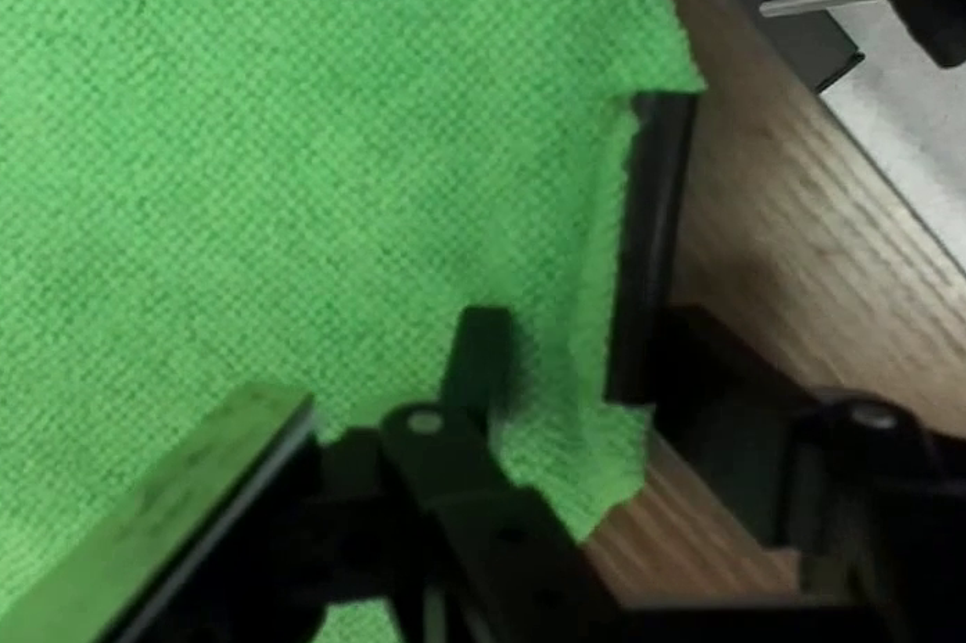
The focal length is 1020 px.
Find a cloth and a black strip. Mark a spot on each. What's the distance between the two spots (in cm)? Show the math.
Cloth: pixel (90, 111), depth ≈ 15.5 cm
Black strip: pixel (652, 250), depth ≈ 15.5 cm
Difference in the image plane ≈ 8.8 cm
Depth difference = 15.5 − 15.5 = 0.0 cm
Total distance = √(difference in the image plane² + depth difference²) = √(8.8² + 0.0²) = 8.8 cm
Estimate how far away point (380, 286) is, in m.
0.161
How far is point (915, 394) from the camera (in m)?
0.175
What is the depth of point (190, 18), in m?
0.151
